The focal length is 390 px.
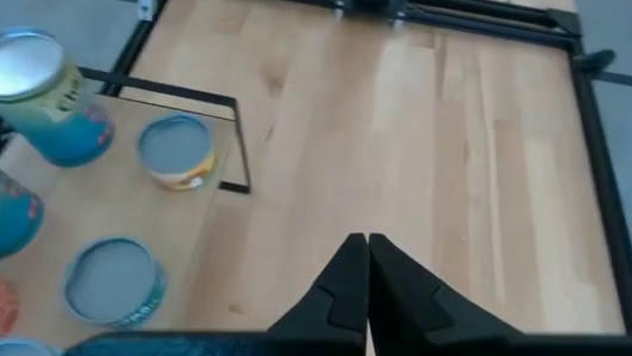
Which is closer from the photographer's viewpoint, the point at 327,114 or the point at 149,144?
the point at 149,144

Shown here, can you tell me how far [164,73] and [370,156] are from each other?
34.2cm

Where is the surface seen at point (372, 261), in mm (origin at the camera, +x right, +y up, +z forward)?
(13, -19, 86)

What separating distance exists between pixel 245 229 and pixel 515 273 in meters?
0.35

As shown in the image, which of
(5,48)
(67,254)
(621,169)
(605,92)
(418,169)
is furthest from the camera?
(605,92)

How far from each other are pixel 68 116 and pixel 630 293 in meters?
0.65

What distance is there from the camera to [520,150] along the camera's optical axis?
0.59 meters

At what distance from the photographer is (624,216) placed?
1.738 ft

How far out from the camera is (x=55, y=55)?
28.9 cm

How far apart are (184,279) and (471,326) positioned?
297 mm

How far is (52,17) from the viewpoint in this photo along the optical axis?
1609 millimetres

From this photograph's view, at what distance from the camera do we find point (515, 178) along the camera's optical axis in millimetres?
562

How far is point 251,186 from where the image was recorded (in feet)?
1.72

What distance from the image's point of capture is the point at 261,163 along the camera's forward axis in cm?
54.3

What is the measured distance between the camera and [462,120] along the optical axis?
1.992ft

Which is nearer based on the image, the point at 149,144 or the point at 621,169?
the point at 149,144

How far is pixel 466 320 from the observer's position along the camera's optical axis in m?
0.06

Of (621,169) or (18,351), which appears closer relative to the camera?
(18,351)

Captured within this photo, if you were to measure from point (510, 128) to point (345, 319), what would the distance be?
63.1 cm

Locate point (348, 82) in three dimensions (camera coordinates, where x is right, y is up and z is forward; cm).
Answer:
(5.3, 15.3, 62.7)

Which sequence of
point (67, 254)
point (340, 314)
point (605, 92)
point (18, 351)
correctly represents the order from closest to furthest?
point (340, 314), point (18, 351), point (67, 254), point (605, 92)

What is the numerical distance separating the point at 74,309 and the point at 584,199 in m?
0.63

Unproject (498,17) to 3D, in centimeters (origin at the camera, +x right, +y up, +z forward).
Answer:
(34.2, 30.0, 72.5)
